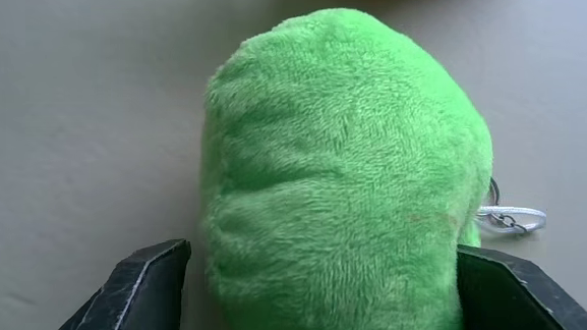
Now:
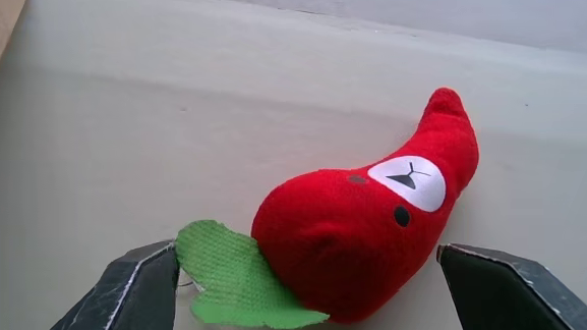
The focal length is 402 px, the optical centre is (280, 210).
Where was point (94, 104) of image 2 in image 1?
out of view
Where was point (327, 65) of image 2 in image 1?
out of view
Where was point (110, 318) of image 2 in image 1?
on the gripper
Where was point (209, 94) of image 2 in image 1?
out of view
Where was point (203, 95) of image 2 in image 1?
out of view
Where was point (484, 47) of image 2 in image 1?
out of view
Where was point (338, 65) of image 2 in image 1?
out of view
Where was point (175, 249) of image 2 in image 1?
on the gripper
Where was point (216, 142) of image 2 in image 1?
out of view
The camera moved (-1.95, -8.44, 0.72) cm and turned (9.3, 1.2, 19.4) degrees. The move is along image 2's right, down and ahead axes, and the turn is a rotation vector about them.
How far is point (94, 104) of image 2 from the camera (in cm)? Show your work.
Match in image 1: out of view, so can't triangulate
Depth by eye ~ 15.2 cm
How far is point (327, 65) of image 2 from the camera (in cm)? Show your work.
Match in image 1: out of view, so can't triangulate
Depth by eye ~ 17.7 cm
